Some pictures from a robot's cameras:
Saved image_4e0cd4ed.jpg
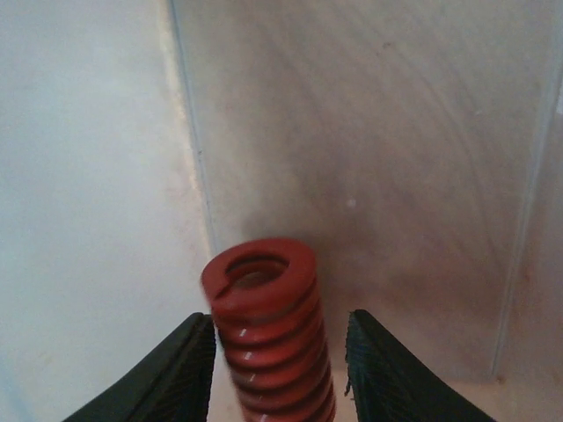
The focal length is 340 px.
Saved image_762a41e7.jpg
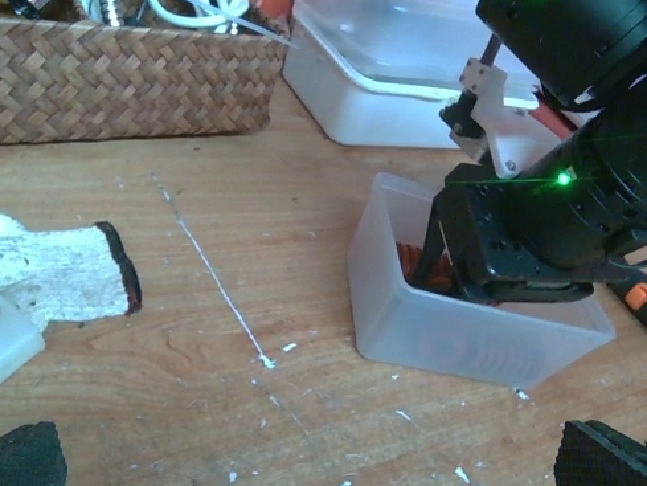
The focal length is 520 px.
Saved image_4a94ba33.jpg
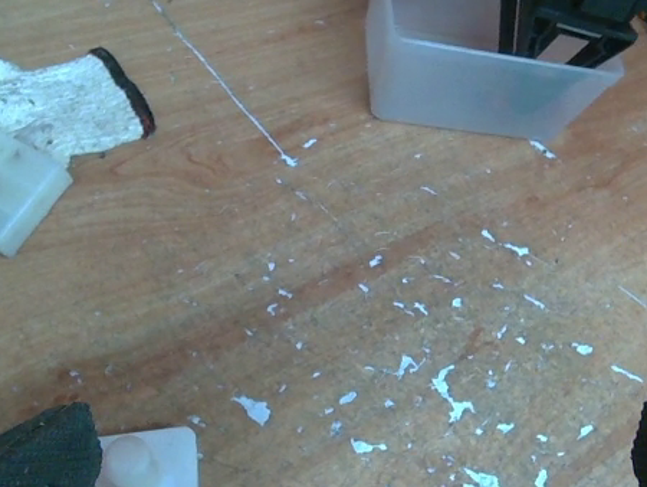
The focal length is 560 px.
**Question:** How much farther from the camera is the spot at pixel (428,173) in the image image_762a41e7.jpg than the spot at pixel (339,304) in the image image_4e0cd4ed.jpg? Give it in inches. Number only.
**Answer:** 16.6

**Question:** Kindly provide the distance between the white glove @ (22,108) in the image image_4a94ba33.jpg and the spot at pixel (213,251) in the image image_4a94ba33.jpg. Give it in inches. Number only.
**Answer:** 5.0

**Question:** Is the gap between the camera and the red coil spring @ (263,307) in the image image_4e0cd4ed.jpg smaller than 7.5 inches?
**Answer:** Yes

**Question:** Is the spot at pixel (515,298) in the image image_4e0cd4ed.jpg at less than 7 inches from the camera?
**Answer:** Yes

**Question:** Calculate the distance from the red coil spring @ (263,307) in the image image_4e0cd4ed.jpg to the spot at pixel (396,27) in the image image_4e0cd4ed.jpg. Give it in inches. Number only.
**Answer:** 2.7

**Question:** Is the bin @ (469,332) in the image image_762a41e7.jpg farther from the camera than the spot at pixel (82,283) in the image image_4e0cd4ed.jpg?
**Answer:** Yes

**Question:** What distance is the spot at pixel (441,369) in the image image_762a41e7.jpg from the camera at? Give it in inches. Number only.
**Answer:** 12.9

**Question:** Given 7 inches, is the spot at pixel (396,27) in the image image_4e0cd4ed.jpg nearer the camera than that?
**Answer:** Yes

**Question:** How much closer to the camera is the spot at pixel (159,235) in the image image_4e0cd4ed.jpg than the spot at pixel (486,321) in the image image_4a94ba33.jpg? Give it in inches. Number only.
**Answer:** 7.2

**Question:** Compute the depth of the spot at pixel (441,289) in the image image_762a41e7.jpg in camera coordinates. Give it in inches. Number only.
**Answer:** 12.7

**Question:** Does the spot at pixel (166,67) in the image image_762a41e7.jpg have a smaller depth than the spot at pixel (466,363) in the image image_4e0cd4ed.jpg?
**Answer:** No

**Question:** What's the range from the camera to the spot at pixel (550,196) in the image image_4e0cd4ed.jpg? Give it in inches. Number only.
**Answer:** 3.2

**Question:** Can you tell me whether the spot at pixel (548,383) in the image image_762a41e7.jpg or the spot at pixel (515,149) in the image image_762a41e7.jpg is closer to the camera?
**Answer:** spot at pixel (515,149) in the image image_762a41e7.jpg

